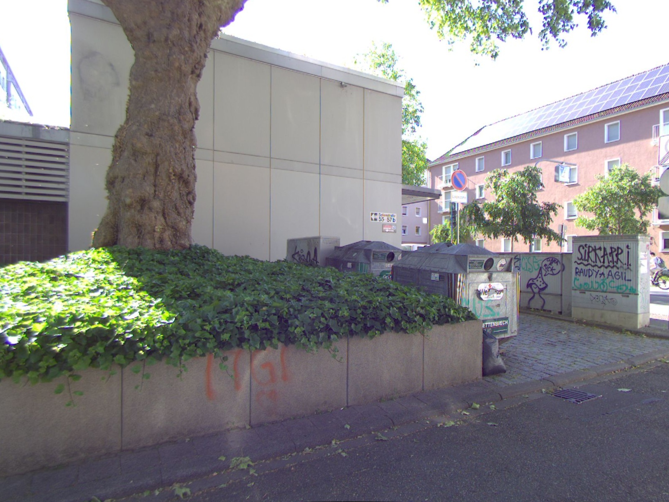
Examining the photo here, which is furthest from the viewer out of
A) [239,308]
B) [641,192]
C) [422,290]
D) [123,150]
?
[641,192]

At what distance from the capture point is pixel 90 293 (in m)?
4.02

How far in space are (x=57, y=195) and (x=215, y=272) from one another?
6.74m

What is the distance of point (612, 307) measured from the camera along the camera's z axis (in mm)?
8525

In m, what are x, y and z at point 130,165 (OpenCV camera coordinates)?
(-3.10, -1.25, 6.45)

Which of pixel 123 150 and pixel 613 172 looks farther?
pixel 613 172

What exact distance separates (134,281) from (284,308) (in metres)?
1.73

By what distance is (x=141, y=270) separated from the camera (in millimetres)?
5419

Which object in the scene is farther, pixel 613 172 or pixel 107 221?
pixel 613 172

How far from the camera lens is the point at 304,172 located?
13.1 m

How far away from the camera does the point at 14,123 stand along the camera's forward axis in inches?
380

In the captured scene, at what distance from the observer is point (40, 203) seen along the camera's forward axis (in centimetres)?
1066

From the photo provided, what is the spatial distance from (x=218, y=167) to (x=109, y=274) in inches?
305

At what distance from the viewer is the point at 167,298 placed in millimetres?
4037

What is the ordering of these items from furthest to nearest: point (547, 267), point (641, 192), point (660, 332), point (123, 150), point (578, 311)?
point (641, 192)
point (547, 267)
point (578, 311)
point (660, 332)
point (123, 150)

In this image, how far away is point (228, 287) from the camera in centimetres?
498

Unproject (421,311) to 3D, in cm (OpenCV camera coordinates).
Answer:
(101, 67, 469)

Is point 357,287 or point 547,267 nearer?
point 357,287

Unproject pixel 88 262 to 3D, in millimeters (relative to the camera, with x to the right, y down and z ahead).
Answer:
(-3278, 144, 5658)

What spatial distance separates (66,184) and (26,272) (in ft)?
20.7

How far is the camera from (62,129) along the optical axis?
10130 millimetres

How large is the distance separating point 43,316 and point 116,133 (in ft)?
14.1

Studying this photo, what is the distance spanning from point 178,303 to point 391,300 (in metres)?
2.25
